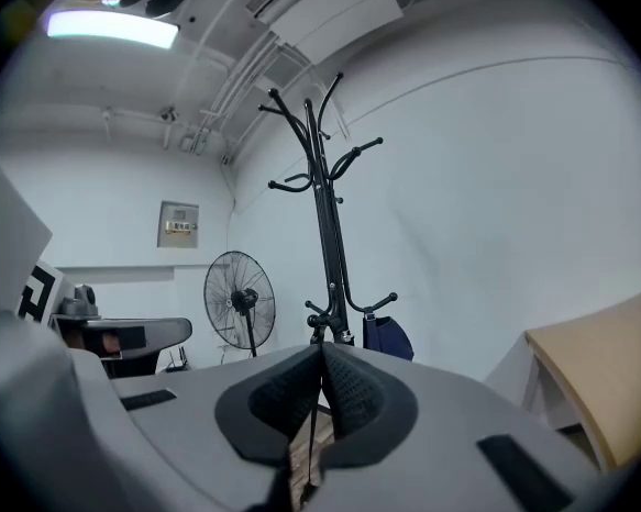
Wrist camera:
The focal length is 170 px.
the depth at the low hook at (383, 302) (centimeters)? A rough figure will do. Answer in JSON.
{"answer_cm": 38}
Depth reading at pixel (446, 163) (centimeters)? A rough figure will do. Answer in JSON.
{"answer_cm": 66}
How much distance lies between the low hook at (383, 302) and pixel (446, 163), point to point (centimeters)? A rough figure will do. Answer in JSON.
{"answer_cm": 81}
Distance of pixel (355, 244) from the lens (centimeters)? A rough figure will do. Answer in JSON.
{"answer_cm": 99}
Which is closer to where the photo was taken from, pixel (334, 236) or pixel (277, 134)? Answer in JSON.
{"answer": "pixel (334, 236)"}
how about pixel (295, 234), is it farther than 60 cm from the camera
Answer in JSON.
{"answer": true}
